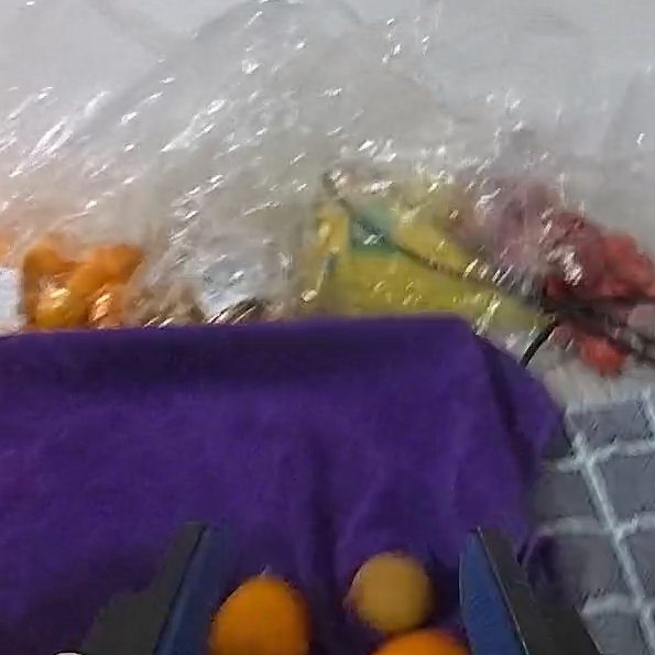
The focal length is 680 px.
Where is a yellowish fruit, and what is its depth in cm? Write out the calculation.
Position in the image: (390, 591)
Opposite edges: (365, 622), (421, 565)
Size in pixels = sqrt((421 - 365)**2 + (622 - 565)**2) = 80 px
Physical size ~ 2.6 cm
Distance = focal length * physical size / size in pixels = 680 * 2.6 / 80 = 22.1 cm
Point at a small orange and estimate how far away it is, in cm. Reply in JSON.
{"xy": [261, 621], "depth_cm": 20.4}
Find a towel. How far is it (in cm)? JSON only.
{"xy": [47, 462], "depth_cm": 30.5}
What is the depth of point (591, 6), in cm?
38.4
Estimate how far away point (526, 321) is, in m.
0.34
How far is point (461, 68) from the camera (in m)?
0.27
